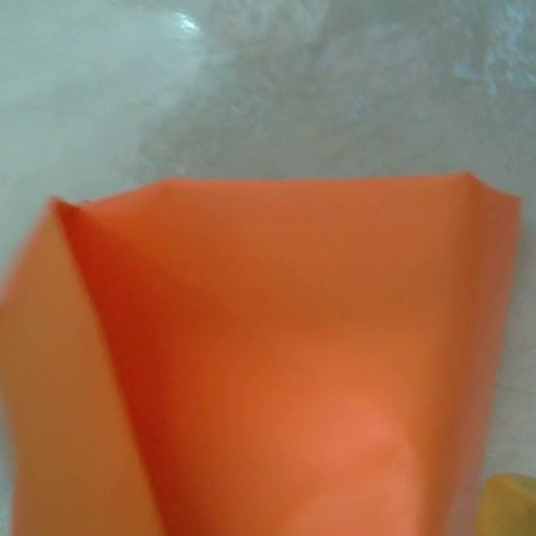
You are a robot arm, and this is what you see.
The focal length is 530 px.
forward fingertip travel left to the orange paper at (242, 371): 2.0 inches.
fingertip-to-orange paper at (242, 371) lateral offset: 0.3 inches right.
